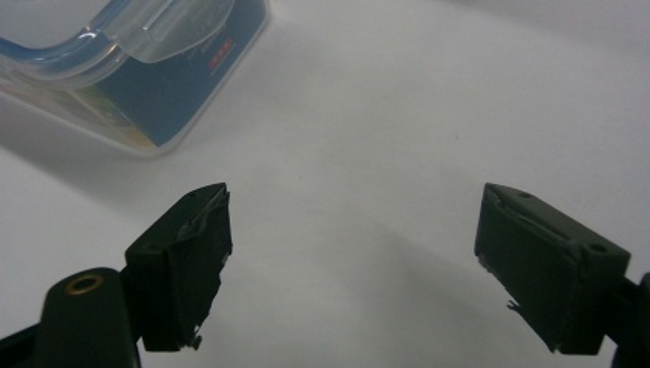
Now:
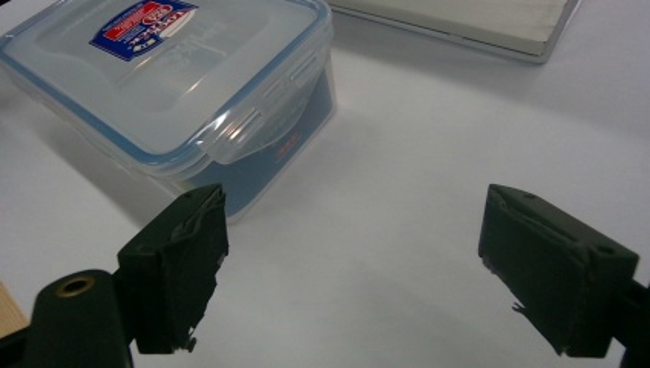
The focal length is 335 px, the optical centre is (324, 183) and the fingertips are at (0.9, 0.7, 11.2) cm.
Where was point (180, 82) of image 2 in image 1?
out of view
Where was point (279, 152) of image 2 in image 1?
[212, 62]
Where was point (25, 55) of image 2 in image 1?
out of view
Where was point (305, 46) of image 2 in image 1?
out of view
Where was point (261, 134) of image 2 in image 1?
[185, 28]
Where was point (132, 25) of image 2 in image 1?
out of view
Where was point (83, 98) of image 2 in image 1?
out of view
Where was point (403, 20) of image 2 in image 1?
out of view
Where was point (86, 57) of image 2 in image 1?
out of view
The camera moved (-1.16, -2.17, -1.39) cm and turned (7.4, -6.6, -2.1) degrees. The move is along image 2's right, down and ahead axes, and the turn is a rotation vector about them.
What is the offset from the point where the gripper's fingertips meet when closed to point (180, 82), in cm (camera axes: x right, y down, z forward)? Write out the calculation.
Same point in image 1: out of view, so can't triangulate
Depth by eye ≈ 15.6 cm
Right of the camera = (x − centre x) × depth ÷ focal length = (180 − 324) × 15.6 ÷ 335 = -6.7 cm
Down from the camera = (y − centre y) × depth ÷ focal length = (82 − 183) × 15.6 ÷ 335 = -4.7 cm
Offset = (right, down, depth) − fingertips = (-6.7, -4.7, 15.6) − (0.9, 0.7, 11.2) = (-7.6, -5.4, 4.4) cm
Between the fingers? no
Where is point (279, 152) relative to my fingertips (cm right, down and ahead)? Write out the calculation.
Same point in image 1: (212, 62)
Lens distortion: small
Corrected for the turn = (212, 62) rotated by (-7.4, 6.6, 2.1) degrees = (260, 109)
Parallax in y = 109 − 152 = -43 px
Pixels from centre = 109 − 183 = -74 px
Depth = (focal length × move down − pixels from centre × move ahead) ÷ parallax = (335 × (-2.17) − (-74) × (-1.39)) ÷ (-43) = (-726.95 − 102.86) ÷ (-43) = -829.81 ÷ (-43) = 19.3 cm
Right of the camera = (x − centre x) × depth ÷ focal length = (279 − 324) × 19.3 ÷ 335 = -2.6 cm
Down from the camera = (y − centre y) × depth ÷ focal length = (152 − 183) × 19.3 ÷ 335 = -1.8 cm
Offset = (right, down, depth) − fingertips = (-2.6, -1.8, 19.3) − (0.9, 0.7, 11.2) = (-3.5, -2.5, 8.1) cm
Between the fingers? no
